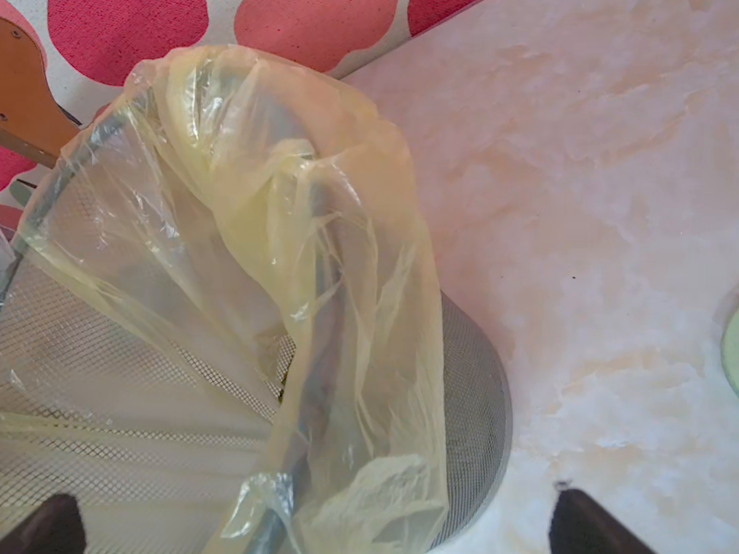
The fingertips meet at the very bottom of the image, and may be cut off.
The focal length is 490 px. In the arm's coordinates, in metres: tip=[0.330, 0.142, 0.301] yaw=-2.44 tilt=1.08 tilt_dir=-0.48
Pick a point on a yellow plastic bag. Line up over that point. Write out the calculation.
Yellow plastic bag: at (250, 131)
Spot straight below the gripper: (583, 526)
Error right in the picture ≈ -0.039 m
Error up in the picture ≈ 0.119 m
Picture right, in the arm's axes = (cos(yaw), sin(yaw)) = (cos(-2.44), sin(-2.44)) = (-0.764, -0.645)
Picture up, in the arm's axes = (-sin(yaw), cos(yaw)) = (0.645, -0.764)
Move = error right * picture right + error up * picture up = -0.039 * (-0.764, -0.645) + 0.119 * (0.645, -0.764) = (0.107, -0.066) m
Goal = tip + move = (0.330, 0.142) + (0.107, -0.066) = (0.437, 0.076) m
Length of the move = sqrt(0.107^2 + (-0.066)^2) = 0.126 m
Already lined up (within 0.02 m)? 0.126 >= 0.02, so no
